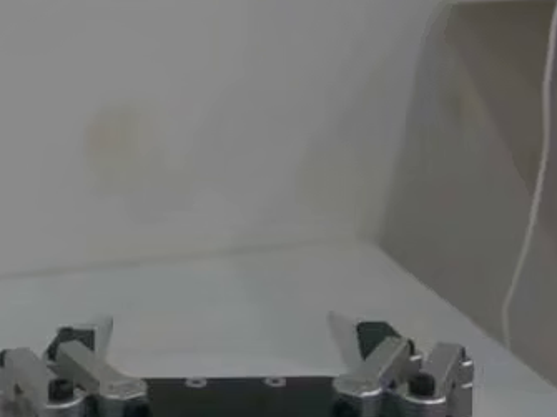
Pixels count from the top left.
Q1. How far is the spot at pixel (286, 77) from me, looking through this camera (centimeters)?
A1. 54.8

Q2. How much distance separates the camera from the spot at pixel (266, 216) (centimeters)?
A2. 58.4

Q3. Camera-to-spot at pixel (303, 238) range (centimeters)?
A3. 60.4

